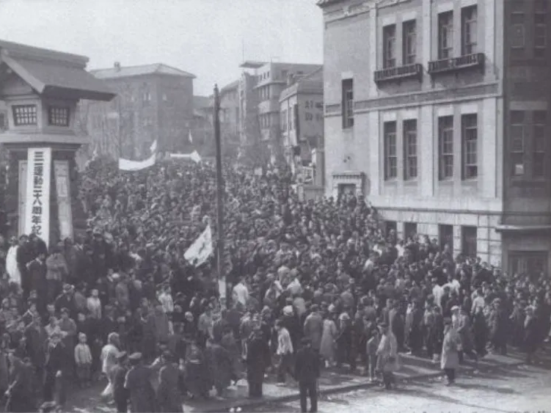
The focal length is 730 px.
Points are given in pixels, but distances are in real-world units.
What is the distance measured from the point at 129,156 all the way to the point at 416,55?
40.1 ft

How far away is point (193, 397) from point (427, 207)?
13359 mm

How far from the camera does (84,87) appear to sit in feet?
56.7

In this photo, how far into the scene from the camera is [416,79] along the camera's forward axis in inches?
1014

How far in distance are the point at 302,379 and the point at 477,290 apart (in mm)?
6972

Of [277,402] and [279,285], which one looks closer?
[277,402]

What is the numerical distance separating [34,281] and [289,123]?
36.4 m

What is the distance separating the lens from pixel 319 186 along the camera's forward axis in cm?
3194

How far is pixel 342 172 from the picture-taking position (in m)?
29.8

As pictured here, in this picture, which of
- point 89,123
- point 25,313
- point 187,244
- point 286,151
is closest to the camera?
point 25,313

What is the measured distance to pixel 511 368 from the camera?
1703 centimetres

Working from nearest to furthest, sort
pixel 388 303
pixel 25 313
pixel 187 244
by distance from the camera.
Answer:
pixel 25 313 → pixel 388 303 → pixel 187 244

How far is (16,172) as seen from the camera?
1694 centimetres

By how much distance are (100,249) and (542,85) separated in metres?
13.3

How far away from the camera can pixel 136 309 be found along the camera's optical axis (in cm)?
1533

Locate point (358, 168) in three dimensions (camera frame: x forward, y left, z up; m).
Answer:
(29.20, -3.32, 1.53)

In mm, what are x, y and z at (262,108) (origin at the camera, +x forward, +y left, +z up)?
(43880, 792, 5903)

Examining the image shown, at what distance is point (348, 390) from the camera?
50.2 feet

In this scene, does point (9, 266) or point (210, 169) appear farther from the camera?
point (210, 169)

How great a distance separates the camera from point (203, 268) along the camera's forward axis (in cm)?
1959

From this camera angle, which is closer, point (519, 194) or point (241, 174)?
point (519, 194)

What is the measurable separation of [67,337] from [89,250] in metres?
3.48

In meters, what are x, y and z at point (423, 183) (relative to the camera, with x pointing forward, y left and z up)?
(25.67, -5.21, 0.80)
